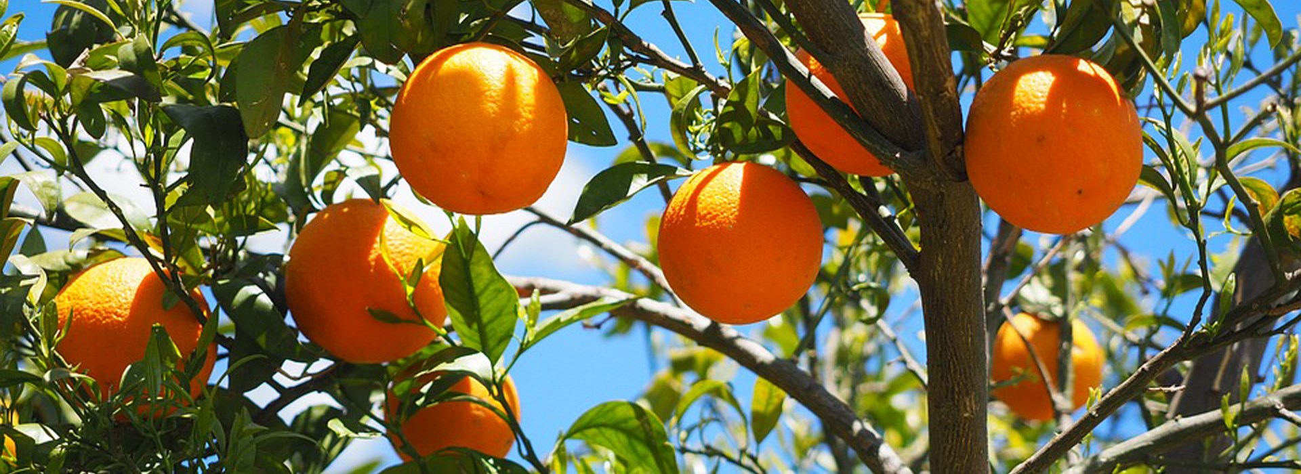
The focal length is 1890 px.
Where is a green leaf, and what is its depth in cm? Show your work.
Pixel: (478, 294)
Edges: (457, 222), (499, 359)
Size in pixels = sqrt((499 - 457)^2 + (359 - 222)^2) = 143 px
True size ≈ 7.1 cm
Distance from the camera = focal length * true size / size in pixels = 1890 * 7.1 / 143 = 93.8 cm
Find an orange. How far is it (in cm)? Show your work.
Pixel: (479, 128)
Edges: (393, 113), (565, 145)
Size in pixels = sqrt((565 - 393)^2 + (145 - 113)^2) = 175 px
True size ≈ 7.4 cm
Distance from the camera = focal length * true size / size in pixels = 1890 * 7.4 / 175 = 79.9 cm
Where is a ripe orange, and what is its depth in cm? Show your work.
Pixel: (1053, 144)
Edges: (994, 74), (1111, 212)
Size in pixels = sqrt((1111 - 994)^2 + (212 - 74)^2) = 181 px
True size ≈ 7.3 cm
Distance from the camera = focal length * true size / size in pixels = 1890 * 7.3 / 181 = 76.2 cm
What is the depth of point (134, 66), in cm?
84.0
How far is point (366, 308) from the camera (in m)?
0.967
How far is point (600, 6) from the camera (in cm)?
85.3
